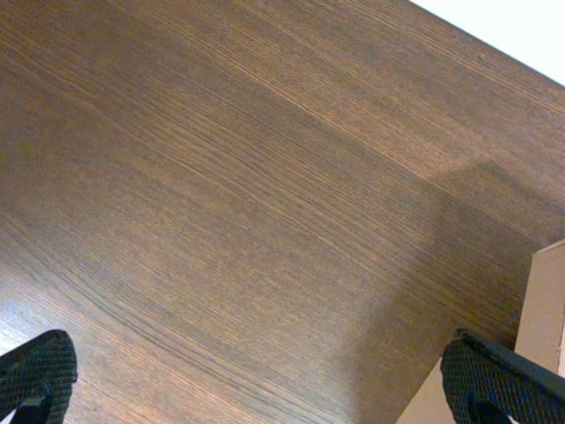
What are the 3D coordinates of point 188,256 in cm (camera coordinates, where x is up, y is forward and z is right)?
(-4.2, 36.4, -9.0)

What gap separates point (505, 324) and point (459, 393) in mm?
341

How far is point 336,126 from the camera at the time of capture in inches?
14.83

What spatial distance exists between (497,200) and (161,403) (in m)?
0.379

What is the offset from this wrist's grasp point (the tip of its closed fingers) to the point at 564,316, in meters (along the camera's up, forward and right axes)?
(-0.039, 0.178, 0.202)

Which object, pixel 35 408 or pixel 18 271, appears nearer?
pixel 35 408

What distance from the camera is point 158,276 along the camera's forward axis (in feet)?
1.188

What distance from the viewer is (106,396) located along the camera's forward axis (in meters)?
0.354

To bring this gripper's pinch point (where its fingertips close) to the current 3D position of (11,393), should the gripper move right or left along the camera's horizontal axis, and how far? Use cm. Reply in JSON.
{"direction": "left", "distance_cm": 4.6}

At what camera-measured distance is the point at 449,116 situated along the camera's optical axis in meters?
0.382

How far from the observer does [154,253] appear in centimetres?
36.3

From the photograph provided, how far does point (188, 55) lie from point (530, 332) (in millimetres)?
376

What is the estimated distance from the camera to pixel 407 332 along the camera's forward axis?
370 millimetres

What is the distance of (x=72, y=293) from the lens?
1.173ft

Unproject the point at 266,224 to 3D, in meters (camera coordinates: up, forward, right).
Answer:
(-0.012, 0.369, -0.016)

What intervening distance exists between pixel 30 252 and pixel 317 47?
1.131ft

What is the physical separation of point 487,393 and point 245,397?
0.323 m

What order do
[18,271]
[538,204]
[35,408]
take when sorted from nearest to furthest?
[35,408], [18,271], [538,204]

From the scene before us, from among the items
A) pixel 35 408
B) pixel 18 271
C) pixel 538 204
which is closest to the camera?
pixel 35 408

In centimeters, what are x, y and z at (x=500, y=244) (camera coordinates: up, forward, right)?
(-3.2, 37.9, 21.2)

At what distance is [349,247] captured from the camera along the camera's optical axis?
0.372 m

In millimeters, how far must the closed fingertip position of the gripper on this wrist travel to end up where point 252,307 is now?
277

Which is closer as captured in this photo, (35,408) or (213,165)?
(35,408)

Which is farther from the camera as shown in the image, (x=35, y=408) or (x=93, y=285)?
(x=93, y=285)

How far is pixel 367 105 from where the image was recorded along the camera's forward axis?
379 millimetres

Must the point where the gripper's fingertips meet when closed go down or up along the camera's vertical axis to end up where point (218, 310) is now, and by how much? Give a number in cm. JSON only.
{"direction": "down", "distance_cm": 6.0}

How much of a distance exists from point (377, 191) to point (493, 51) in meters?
0.184
